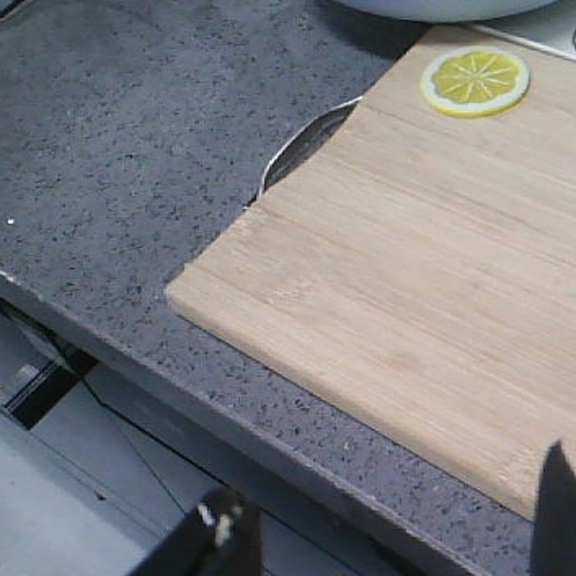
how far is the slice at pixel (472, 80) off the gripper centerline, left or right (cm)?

Probably 4.7 cm right.

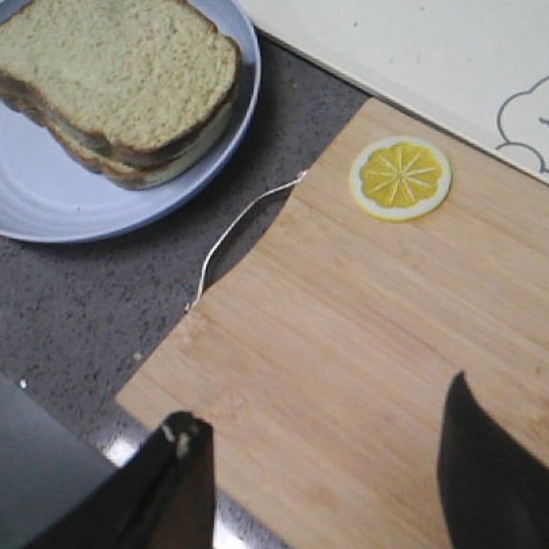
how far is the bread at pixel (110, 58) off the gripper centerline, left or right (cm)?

Probably 12.4 cm left.

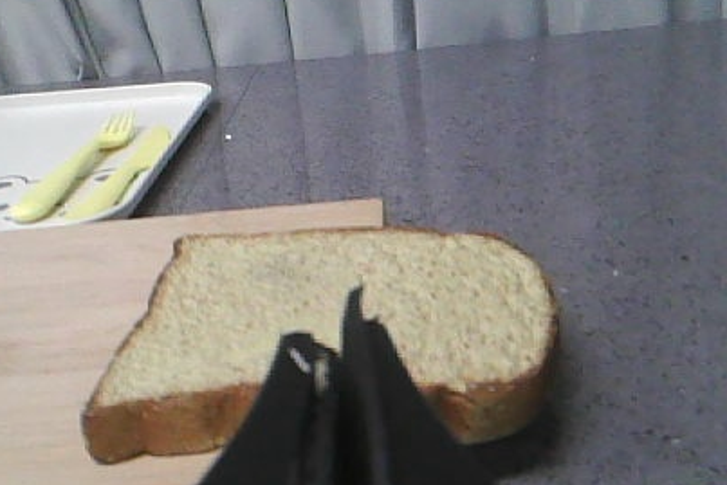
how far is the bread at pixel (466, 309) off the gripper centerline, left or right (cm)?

Probably 4.4 cm right.

